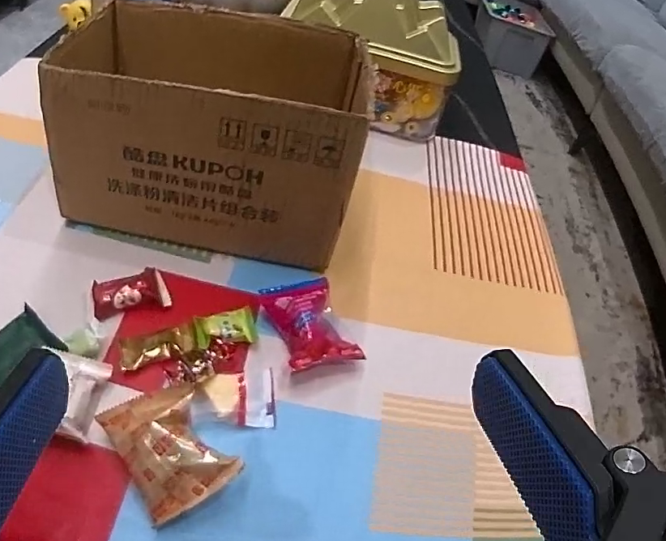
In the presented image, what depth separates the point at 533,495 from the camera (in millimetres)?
87

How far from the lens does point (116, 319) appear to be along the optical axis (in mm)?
342

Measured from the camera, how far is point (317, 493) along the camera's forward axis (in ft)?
0.97

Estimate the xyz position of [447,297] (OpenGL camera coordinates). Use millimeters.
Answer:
(99, -25, -424)

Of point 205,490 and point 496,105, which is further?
point 496,105

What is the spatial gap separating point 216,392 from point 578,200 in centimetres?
123.2

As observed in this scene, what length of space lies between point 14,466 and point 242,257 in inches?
12.97

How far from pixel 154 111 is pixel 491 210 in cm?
36.2

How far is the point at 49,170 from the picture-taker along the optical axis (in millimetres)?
418

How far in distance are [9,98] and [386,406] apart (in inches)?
20.90

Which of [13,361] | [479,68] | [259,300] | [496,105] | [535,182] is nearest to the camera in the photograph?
[13,361]

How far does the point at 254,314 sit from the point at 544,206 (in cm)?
104.4

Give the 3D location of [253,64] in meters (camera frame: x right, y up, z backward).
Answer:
(-0.069, 0.182, -0.411)

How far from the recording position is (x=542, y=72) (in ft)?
5.77

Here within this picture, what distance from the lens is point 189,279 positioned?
0.38 metres

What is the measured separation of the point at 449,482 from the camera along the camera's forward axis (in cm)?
31.7

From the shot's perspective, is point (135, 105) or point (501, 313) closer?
point (135, 105)

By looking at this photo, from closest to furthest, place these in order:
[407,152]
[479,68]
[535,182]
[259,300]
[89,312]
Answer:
1. [89,312]
2. [259,300]
3. [407,152]
4. [479,68]
5. [535,182]

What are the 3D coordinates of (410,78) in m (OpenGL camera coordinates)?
(0.087, 0.202, -0.504)

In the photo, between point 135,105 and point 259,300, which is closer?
point 135,105

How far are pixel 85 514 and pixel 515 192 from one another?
51.8 cm

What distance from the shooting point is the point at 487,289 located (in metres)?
0.44

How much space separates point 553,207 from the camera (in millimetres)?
1209
